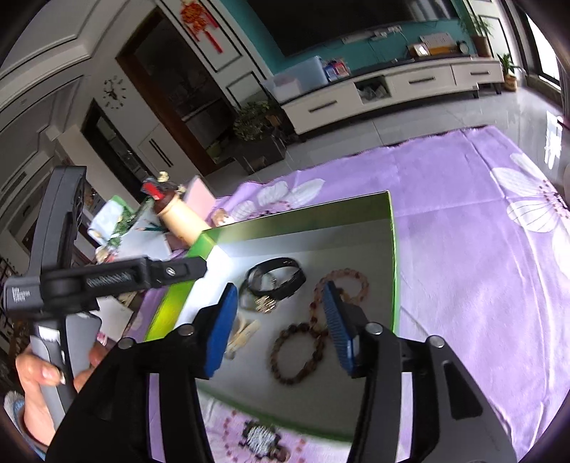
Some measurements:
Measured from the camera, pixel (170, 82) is 2.65 m away.
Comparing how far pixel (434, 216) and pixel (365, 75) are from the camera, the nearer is pixel (434, 216).
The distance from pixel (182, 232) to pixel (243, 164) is 1.48 m.
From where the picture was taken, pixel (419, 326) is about 0.16 m away.
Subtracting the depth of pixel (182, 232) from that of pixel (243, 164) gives 1.36 m.
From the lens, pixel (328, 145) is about 1.51 m away.
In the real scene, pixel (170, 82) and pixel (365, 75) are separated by 3.14 m, point to point.
